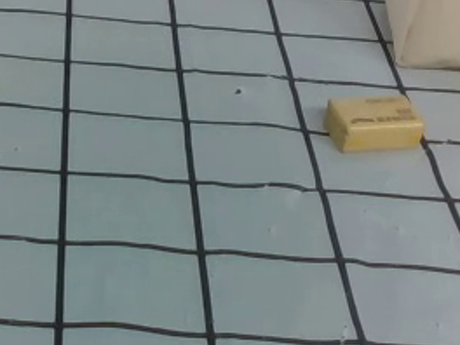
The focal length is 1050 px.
Question: longest dimension the eraser
a. 0.7 inches
b. 1.5 inches
Answer: b.

